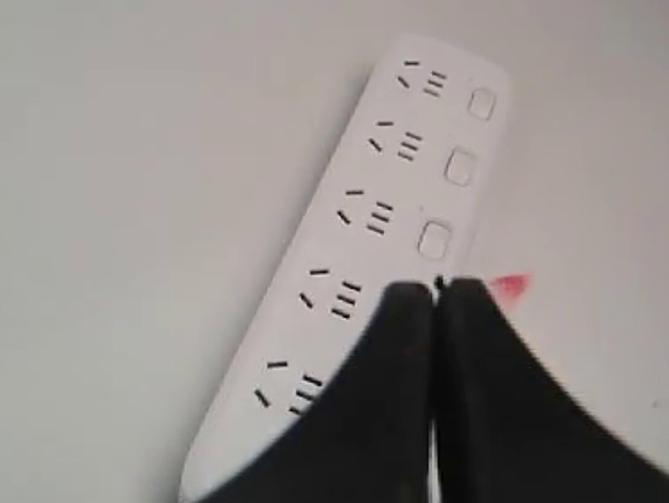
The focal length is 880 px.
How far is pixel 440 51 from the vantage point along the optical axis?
18.77 inches

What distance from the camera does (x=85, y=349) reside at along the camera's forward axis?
1.272 feet

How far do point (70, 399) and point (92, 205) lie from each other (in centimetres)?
9.2

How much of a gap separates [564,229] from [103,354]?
0.23 m

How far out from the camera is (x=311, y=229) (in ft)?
1.33

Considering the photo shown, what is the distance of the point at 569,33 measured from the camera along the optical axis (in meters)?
0.54

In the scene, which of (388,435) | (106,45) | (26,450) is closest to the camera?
(388,435)

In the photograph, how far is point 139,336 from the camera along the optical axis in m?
0.39

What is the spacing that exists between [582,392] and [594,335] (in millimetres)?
32

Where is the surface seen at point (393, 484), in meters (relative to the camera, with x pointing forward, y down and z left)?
(0.071, 0.018, -0.005)

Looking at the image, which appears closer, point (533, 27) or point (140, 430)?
point (140, 430)

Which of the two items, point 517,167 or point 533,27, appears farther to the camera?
point 533,27

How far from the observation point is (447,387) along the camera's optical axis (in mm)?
98

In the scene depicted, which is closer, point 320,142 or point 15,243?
point 15,243

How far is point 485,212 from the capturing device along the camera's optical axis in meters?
0.46

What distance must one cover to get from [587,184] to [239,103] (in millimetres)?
194

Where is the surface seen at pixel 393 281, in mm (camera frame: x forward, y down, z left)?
(394, 13, -26)

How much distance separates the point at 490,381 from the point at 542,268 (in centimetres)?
36.1

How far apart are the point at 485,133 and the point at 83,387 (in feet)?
0.73

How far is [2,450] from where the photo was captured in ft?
1.19

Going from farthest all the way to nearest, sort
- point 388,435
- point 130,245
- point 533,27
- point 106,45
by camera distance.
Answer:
point 533,27
point 106,45
point 130,245
point 388,435

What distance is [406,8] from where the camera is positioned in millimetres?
531

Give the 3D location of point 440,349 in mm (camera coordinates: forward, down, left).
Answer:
(99, 11, -12)
